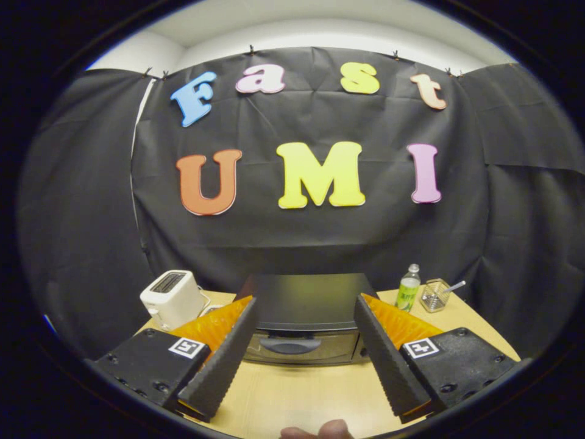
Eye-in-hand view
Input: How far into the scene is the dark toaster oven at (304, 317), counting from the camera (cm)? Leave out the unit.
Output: 32.1
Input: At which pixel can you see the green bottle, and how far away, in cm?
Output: (407, 288), 45.5 cm
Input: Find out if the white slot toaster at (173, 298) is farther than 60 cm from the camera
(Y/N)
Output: N
